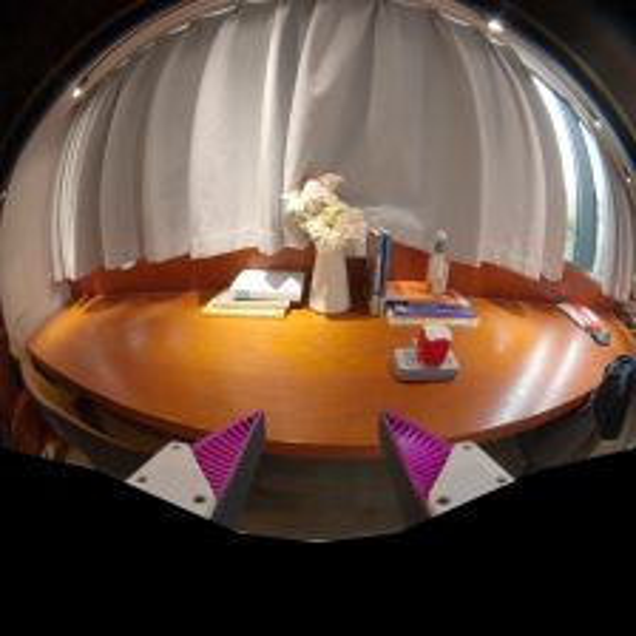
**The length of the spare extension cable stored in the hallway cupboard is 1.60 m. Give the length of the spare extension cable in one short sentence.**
The spare extension cable is 1.60 m long.

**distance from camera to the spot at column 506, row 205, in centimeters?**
62.2

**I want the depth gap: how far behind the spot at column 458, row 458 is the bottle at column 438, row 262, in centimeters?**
57.9

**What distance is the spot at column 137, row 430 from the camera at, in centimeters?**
43.3

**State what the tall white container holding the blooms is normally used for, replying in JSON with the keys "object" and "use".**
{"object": "vase", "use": "holding and displaying flowers"}

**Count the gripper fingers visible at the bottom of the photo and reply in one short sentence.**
There are two gripper fingers visible.

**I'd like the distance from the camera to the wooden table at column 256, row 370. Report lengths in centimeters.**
50.8

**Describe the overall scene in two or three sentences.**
A wooden table stands in front of long, pale curtains, with bright light coming in at the right. On it are a vase of flowers, books, a bottle and a red object resting on a light grey item. Two gripper fingers with purple inner surfaces reach in from the bottom of the view.

